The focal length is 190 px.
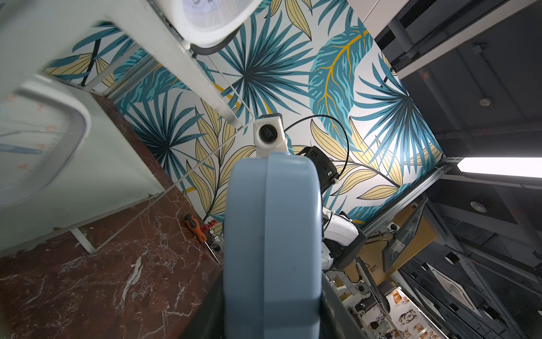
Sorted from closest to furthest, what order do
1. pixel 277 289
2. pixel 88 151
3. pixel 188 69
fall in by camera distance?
pixel 277 289
pixel 188 69
pixel 88 151

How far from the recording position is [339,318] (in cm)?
6.3

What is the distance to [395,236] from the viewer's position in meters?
0.633

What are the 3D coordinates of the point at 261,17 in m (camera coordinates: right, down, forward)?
(-0.035, -0.550, 0.737)

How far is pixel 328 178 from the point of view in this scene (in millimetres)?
320

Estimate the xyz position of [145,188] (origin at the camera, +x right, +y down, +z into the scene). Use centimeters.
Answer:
(-19.2, 2.9, 29.0)

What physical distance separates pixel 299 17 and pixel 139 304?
94.2 centimetres

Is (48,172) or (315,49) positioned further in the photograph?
(315,49)

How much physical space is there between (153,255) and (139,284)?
0.076m

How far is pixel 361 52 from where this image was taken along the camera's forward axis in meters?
0.748

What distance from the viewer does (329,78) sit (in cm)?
75.2

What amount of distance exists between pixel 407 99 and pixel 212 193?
34.28 inches

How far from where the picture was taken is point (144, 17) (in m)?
0.061

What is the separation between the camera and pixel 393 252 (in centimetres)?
68.2

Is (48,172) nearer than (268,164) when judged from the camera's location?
No

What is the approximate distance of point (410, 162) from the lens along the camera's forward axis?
79.3 cm

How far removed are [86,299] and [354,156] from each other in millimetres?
827
